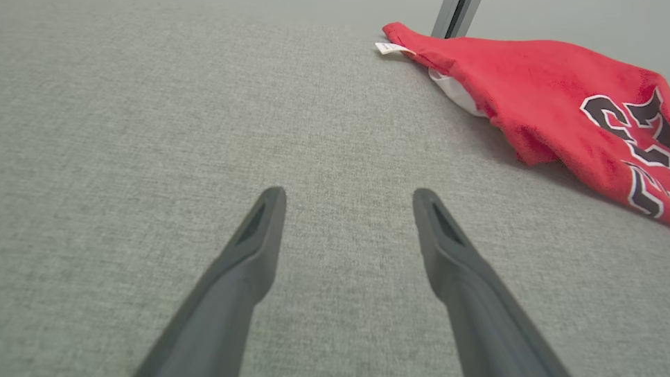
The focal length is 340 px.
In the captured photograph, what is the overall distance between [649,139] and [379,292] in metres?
0.252

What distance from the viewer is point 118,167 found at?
16.3 cm

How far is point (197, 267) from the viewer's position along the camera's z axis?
13.6 cm

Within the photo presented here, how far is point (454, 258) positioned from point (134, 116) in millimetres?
184

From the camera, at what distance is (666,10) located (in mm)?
588

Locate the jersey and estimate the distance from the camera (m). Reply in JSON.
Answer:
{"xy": [563, 101], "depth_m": 0.254}

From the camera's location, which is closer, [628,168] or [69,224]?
[69,224]

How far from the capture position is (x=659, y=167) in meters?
0.207

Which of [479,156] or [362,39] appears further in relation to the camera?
[362,39]

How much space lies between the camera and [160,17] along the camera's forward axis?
28.5cm

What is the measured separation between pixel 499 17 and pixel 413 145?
591 mm

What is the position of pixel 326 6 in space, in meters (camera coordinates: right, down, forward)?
(-0.015, -0.340, 0.624)

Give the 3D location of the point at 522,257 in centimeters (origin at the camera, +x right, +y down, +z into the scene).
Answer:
(9.0, 3.3, 15.8)

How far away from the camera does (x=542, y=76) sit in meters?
0.275

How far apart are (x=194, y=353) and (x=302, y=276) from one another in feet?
0.250

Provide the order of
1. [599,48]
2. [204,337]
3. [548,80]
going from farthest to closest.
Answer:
[599,48], [548,80], [204,337]

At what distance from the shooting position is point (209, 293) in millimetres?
73

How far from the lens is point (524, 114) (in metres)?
0.190
